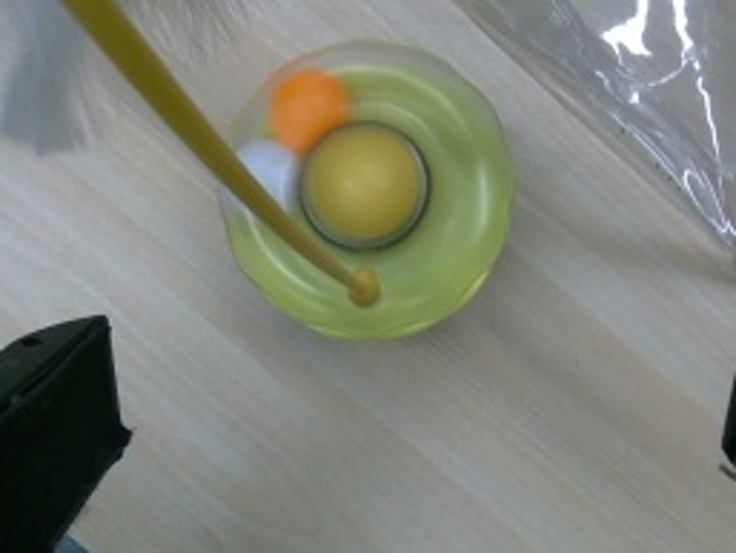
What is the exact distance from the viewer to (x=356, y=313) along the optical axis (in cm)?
17.5

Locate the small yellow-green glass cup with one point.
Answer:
(373, 190)

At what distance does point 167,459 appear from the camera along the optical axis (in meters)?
0.230

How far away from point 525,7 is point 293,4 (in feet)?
0.281

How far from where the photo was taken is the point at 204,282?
23.1cm

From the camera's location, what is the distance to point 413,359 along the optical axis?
23.1cm

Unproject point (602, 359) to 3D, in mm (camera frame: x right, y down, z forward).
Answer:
(88, 31, 232)

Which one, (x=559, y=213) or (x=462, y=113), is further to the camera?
(x=559, y=213)

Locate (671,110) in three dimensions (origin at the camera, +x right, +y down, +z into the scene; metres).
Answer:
(0.113, -0.062, 0.234)

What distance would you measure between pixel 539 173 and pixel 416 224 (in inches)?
3.33

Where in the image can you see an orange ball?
[310, 104]

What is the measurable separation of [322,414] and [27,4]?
0.188m

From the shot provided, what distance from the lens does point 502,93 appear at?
0.233 meters

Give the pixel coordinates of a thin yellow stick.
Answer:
[190,113]

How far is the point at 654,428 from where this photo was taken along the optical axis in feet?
0.760

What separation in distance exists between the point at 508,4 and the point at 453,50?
2.6cm

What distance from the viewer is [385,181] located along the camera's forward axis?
16.3 cm

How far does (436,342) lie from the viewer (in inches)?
9.11
